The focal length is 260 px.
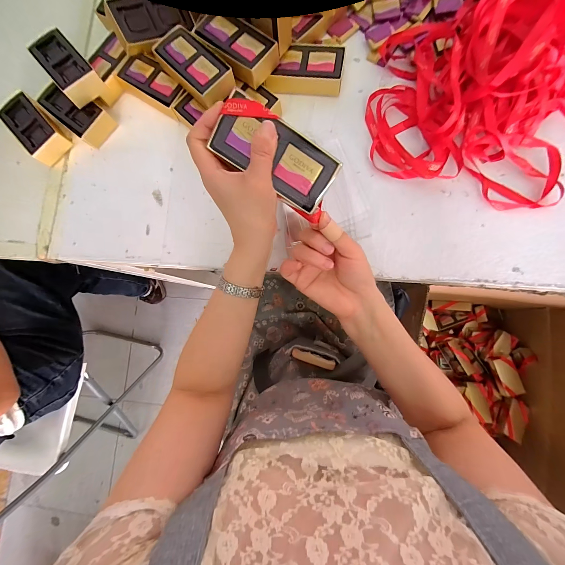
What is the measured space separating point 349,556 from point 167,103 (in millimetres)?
534

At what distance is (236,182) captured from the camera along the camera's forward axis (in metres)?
0.238

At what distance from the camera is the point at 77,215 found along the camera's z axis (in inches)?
16.49

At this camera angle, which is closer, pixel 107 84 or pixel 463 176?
pixel 463 176

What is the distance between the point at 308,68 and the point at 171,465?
0.511m

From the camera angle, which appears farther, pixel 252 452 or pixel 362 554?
pixel 252 452

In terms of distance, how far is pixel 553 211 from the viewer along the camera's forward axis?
13.84 inches

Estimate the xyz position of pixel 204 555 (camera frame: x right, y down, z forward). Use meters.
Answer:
(-0.046, 0.160, 0.154)

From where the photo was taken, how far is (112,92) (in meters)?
0.427

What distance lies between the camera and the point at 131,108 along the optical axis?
43.9 cm

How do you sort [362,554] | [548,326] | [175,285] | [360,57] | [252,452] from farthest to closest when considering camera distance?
1. [175,285]
2. [548,326]
3. [360,57]
4. [252,452]
5. [362,554]

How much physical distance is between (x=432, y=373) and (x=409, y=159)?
0.280m

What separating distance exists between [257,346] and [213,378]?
10.32 inches

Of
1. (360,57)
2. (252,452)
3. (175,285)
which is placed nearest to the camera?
(252,452)

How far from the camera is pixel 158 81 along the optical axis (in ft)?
1.335

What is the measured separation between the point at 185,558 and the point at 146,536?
3.6 cm

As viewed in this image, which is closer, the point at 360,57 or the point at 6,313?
the point at 360,57

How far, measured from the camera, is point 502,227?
0.353 m

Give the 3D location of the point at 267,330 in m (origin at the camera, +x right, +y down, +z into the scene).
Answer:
(-0.033, 0.106, 0.573)

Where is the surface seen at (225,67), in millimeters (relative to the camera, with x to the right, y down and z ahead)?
(-79, -296, 359)

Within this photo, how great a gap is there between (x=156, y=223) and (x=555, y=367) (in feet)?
3.641

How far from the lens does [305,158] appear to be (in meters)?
0.246

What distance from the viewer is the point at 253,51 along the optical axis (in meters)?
0.357
